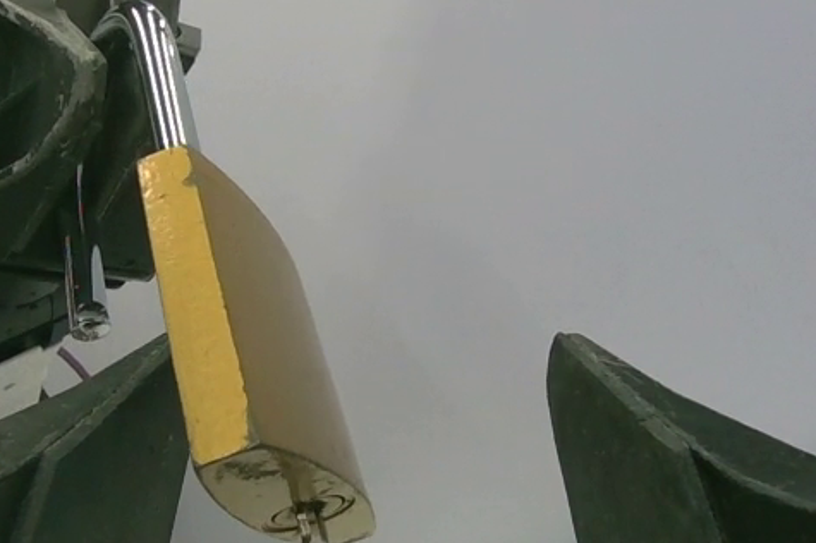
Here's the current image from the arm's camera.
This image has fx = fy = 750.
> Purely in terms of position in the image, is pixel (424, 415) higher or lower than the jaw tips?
lower
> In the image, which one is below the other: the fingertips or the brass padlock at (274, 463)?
the brass padlock at (274, 463)
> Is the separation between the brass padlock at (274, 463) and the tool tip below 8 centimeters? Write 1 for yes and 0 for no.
1
